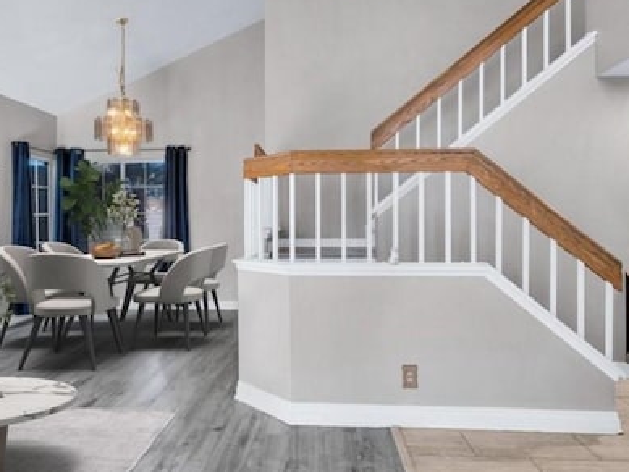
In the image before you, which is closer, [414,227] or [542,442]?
[542,442]

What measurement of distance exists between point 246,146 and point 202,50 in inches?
53.4

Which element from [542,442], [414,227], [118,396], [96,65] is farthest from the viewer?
[96,65]

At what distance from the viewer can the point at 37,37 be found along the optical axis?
5.87 meters

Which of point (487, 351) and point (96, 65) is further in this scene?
point (96, 65)

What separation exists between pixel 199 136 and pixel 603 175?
16.2 ft

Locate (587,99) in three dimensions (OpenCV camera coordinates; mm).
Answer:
(1980, -997, 4739)

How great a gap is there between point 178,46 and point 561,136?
477cm

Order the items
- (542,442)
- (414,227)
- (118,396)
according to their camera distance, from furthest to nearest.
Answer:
(414,227) > (118,396) > (542,442)

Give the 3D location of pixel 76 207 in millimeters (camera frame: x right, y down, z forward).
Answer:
(-2978, -355, 7818)

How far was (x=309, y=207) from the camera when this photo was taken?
585cm

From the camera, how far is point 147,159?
326 inches

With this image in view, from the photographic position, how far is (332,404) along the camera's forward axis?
144 inches

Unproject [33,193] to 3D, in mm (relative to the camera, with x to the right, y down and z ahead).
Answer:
(-3461, -528, 7645)

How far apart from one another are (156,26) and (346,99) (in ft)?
7.98

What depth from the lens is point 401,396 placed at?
3.65m

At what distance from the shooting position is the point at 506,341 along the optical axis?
3607 mm

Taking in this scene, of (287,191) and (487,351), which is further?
(287,191)

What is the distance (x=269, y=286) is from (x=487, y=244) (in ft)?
6.17

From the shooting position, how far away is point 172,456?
315 cm

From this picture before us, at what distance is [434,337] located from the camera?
3625 millimetres

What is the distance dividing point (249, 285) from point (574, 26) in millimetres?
3725

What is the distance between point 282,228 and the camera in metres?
5.86
